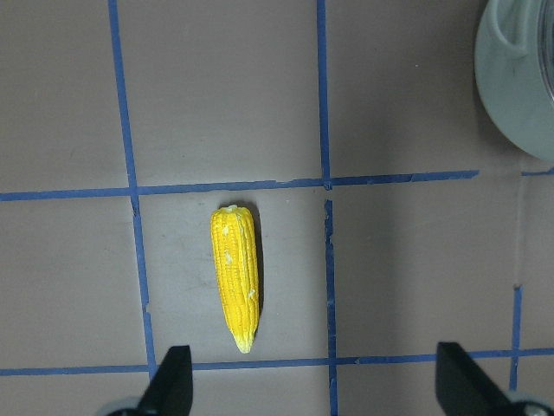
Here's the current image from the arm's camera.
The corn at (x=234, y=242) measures 2 inches across.
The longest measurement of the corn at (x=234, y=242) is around 7 inches.
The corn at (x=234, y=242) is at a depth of 18 inches.
